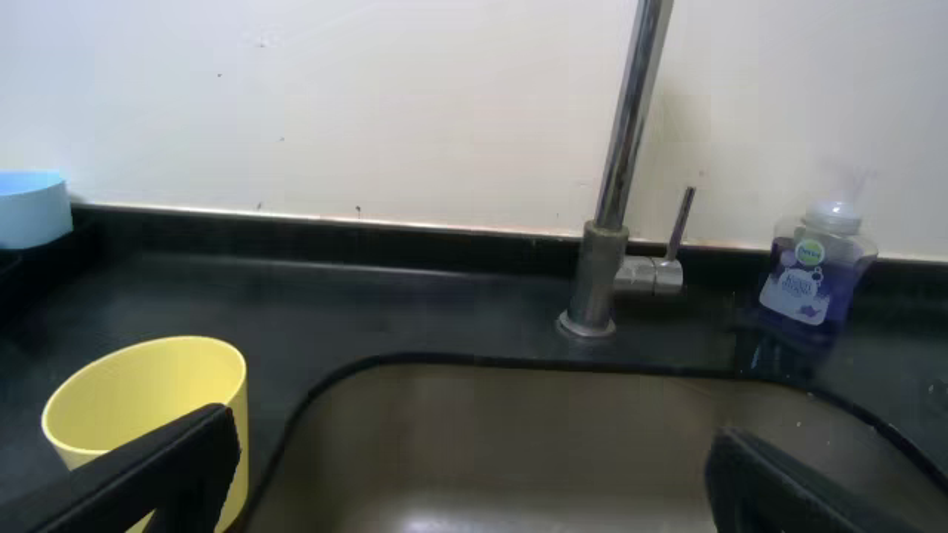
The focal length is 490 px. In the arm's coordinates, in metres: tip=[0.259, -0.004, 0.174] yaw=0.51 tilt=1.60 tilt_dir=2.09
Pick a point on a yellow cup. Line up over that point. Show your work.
Yellow cup: pixel (172, 375)
Where the gripper would land: below the image
Offset right in the image: about -0.154 m
Offset up in the image: about 0.120 m
Image right, in the arm's axes = (cos(yaw), sin(yaw)) = (cos(0.51), sin(0.51)) = (0.873, 0.488)
Image up, in the arm's axes = (-sin(yaw), cos(yaw)) = (-0.488, 0.873)
Move = offset right * image right + offset up * image up = -0.154 * (0.873, 0.488) + 0.120 * (-0.488, 0.873) = (-0.193, 0.030) m
Goal = tip + move = (0.259, -0.004) + (-0.193, 0.030) = (0.066, 0.026) m
Distance to move = sqrt((-0.193)^2 + 0.030^2) = 0.195 m
Lined up already (within 0.02 m)? 0.195 >= 0.02, so no
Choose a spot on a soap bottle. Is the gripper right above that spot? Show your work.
Soap bottle: pixel (821, 252)
Where the gripper would land: below the image
Offset right in the image: about 0.301 m
Offset up in the image: about 0.319 m
Image right, in the arm's axes = (cos(yaw), sin(yaw)) = (cos(0.51), sin(0.51)) = (0.873, 0.488)
Image up, in the arm's axes = (-sin(yaw), cos(yaw)) = (-0.488, 0.873)
Move = offset right * image right + offset up * image up = 0.301 * (0.873, 0.488) + 0.319 * (-0.488, 0.873) = (0.107, 0.425) m
Goal = tip + move = (0.259, -0.004) + (0.107, 0.425) = (0.366, 0.421) m
Distance to move = sqrt(0.107^2 + 0.425^2) = 0.438 m
Lined up (within 0.02 m)? 0.438 >= 0.02, so no
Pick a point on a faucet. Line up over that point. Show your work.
Faucet: pixel (611, 273)
Where the gripper would land: below the image
Offset right in the image: about 0.110 m
Offset up in the image: about 0.285 m
Image right, in the arm's axes = (cos(yaw), sin(yaw)) = (cos(0.51), sin(0.51)) = (0.873, 0.488)
Image up, in the arm's axes = (-sin(yaw), cos(yaw)) = (-0.488, 0.873)
Move = offset right * image right + offset up * image up = 0.110 * (0.873, 0.488) + 0.285 * (-0.488, 0.873) = (-0.043, 0.302) m
Goal = tip + move = (0.259, -0.004) + (-0.043, 0.302) = (0.216, 0.298) m
Distance to move = sqrt((-0.043)^2 + 0.302^2) = 0.305 m
Lined up already (within 0.02 m)? 0.305 >= 0.02, so no
